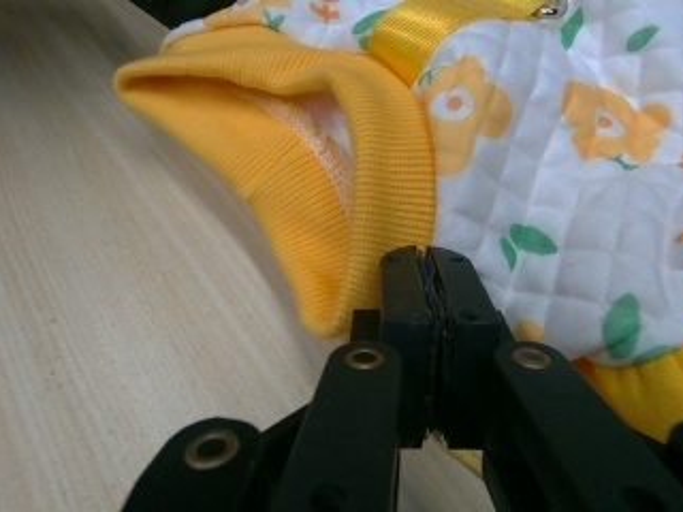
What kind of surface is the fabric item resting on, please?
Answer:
A light, wood-grain surface.
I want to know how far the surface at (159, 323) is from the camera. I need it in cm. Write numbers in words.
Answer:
fourteen centimetres
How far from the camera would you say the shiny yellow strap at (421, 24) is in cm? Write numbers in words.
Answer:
ten centimetres
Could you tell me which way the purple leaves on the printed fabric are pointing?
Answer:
The printed leaves are green, not purple.
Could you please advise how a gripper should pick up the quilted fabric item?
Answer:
Pinch a fold of the soft fabric gently and lift slowly so that it doesn't snag or stretch.
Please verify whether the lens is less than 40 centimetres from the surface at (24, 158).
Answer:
yep
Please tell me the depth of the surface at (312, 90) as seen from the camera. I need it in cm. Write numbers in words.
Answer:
eleven centimetres
